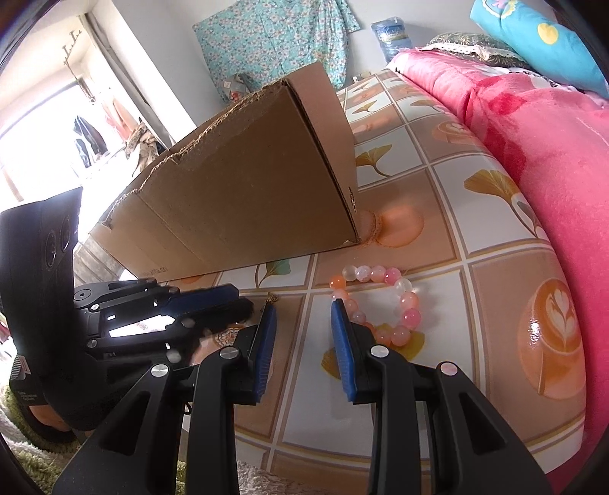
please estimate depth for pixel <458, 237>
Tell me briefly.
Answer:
The estimated depth of pixel <458, 237> from the camera is 11.3 cm.
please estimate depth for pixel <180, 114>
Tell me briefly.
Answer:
The estimated depth of pixel <180, 114> from the camera is 137.0 cm.
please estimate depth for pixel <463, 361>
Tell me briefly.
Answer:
The estimated depth of pixel <463, 361> from the camera is 7.5 cm.
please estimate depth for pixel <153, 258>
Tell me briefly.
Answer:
The estimated depth of pixel <153, 258> from the camera is 21.2 cm.
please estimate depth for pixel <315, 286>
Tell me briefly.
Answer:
The estimated depth of pixel <315, 286> from the camera is 15.1 cm.
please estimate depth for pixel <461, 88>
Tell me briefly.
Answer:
The estimated depth of pixel <461, 88> from the camera is 20.1 cm.
